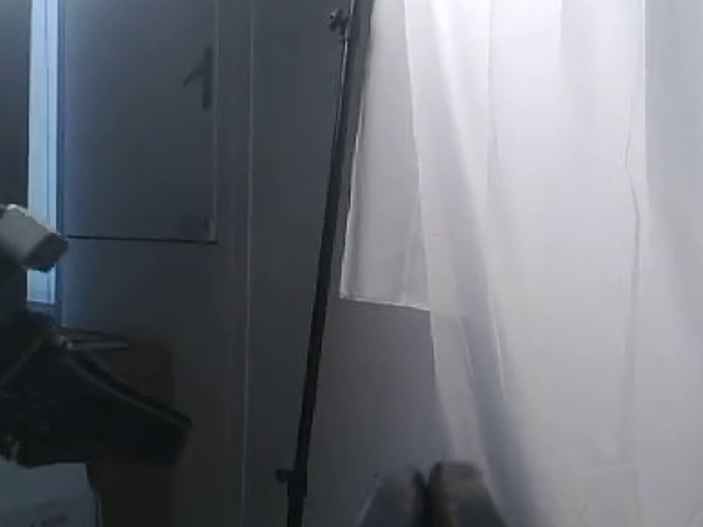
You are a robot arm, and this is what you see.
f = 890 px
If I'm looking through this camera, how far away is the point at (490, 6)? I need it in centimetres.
about 114.9 centimetres
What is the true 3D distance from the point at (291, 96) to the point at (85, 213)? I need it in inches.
about 33.7 inches
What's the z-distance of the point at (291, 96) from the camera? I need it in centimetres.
about 160.9 centimetres
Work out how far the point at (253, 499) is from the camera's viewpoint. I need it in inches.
about 66.6 inches
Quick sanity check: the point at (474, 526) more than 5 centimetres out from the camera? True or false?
true
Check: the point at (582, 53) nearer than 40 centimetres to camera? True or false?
false
